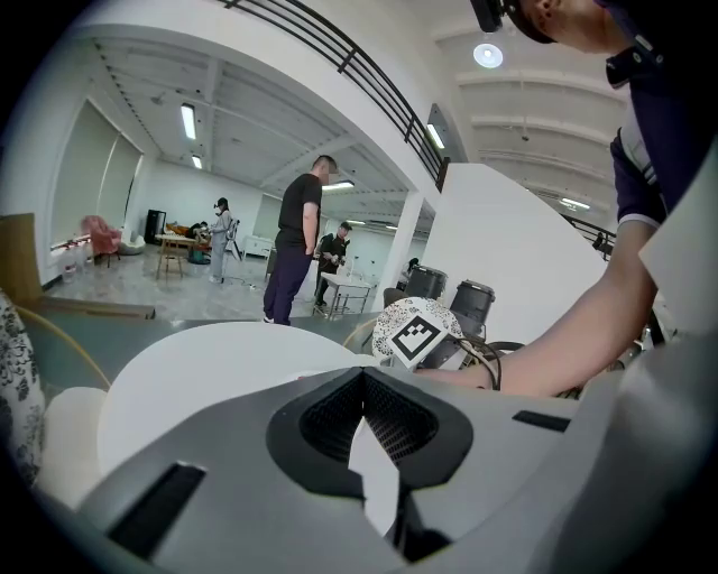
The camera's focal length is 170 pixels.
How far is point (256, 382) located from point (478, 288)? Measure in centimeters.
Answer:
269 cm
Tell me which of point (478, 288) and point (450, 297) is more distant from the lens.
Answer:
point (450, 297)
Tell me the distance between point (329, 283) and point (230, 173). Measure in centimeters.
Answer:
491 cm
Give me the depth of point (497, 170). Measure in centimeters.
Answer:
468 cm
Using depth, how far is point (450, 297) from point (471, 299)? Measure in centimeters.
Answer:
89 cm
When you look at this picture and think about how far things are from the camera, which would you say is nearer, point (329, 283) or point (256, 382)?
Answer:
point (256, 382)
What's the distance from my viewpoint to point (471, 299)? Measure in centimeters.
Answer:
223 cm
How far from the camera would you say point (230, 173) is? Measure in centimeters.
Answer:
370 cm
